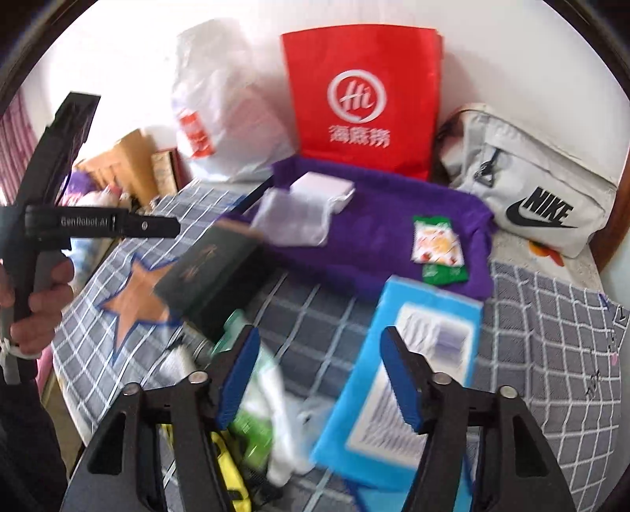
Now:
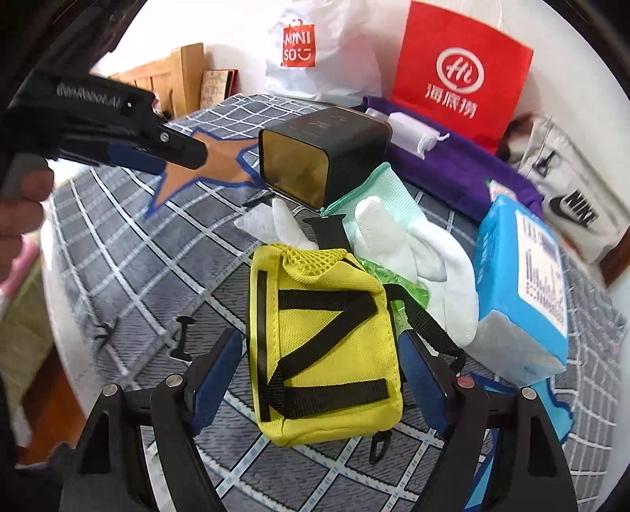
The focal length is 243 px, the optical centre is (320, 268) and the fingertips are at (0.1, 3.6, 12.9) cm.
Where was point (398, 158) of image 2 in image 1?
[287, 259]
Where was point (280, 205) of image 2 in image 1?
[181, 354]
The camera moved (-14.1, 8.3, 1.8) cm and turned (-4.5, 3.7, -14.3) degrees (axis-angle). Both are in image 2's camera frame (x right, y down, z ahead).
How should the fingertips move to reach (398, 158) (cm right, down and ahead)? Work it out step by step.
Same point in image 1: (287, 259)
Lens distortion: too large to triangulate
Estimated depth ~ 24.8 cm
Right of the camera ~ 8.9 cm
Down from the camera ~ -12.5 cm
Offset = (right, down, depth) - fingertips = (8.9, -12.5, 24.8) - (0.1, 3.6, 12.9) = (8.8, -16.1, 11.9) cm
Between the fingers? no
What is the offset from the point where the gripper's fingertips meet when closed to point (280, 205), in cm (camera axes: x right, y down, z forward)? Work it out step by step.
Same point in image 1: (181, 354)
Lens distortion: too large to triangulate
Estimated depth ~ 18.8 cm
Right of the camera ~ -3.2 cm
Down from the camera ~ -5.0 cm
Offset = (right, down, depth) - fingertips = (-3.2, -5.0, 18.8) - (0.1, 3.6, 12.9) = (-3.3, -8.6, 5.9) cm
Between the fingers? no
